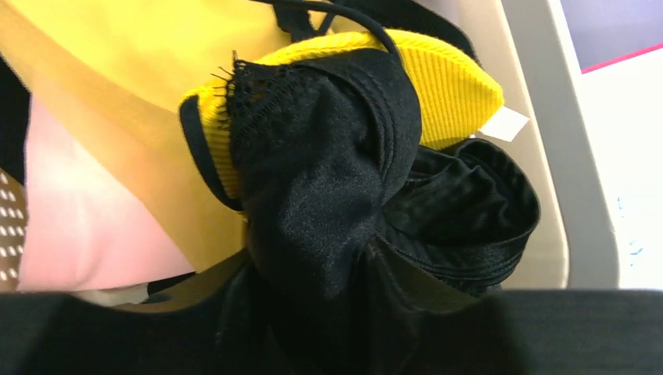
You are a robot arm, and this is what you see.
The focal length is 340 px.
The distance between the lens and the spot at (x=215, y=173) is 0.103m.
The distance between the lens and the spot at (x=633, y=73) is 0.392m.
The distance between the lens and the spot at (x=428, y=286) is 0.081m.
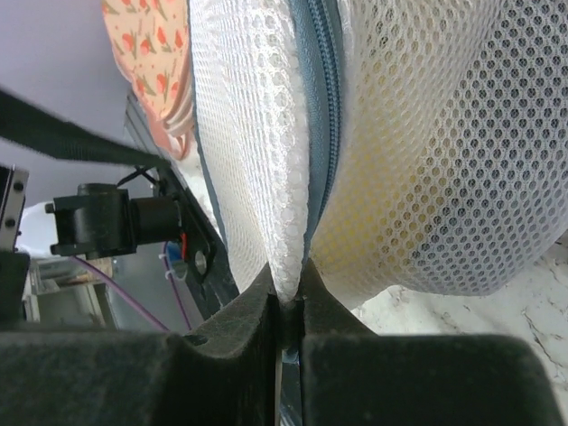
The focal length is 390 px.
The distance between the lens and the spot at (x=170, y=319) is 0.645m.
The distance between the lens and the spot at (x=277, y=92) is 0.099m.
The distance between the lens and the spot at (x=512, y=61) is 0.131m.
